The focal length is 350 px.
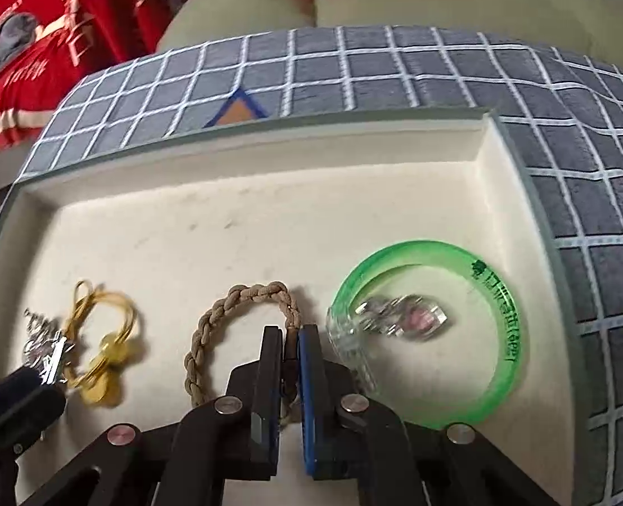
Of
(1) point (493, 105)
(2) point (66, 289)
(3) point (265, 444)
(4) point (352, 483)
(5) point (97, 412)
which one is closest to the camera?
(3) point (265, 444)

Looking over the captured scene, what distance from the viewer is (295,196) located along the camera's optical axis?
16.5cm

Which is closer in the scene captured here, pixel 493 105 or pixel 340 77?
pixel 493 105

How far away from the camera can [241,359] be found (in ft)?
0.430

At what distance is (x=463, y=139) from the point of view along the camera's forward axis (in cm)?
14.8

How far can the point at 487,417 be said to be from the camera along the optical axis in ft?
0.357

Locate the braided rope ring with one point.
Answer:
[240, 311]

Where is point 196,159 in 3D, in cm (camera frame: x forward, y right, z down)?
(16.3, -5.7, -4.7)

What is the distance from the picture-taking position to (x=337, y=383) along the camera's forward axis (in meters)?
0.089

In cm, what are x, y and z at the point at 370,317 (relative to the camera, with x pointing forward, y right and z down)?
(13.1, 2.3, 2.5)

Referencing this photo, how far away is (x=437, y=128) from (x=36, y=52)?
1.186m

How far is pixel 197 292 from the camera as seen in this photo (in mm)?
148

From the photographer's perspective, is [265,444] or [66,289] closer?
[265,444]

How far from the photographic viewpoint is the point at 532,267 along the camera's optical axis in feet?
0.378

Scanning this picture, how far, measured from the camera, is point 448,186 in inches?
6.21

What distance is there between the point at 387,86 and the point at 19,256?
0.883 feet

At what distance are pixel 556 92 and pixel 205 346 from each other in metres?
0.275

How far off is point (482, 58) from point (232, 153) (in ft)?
0.658
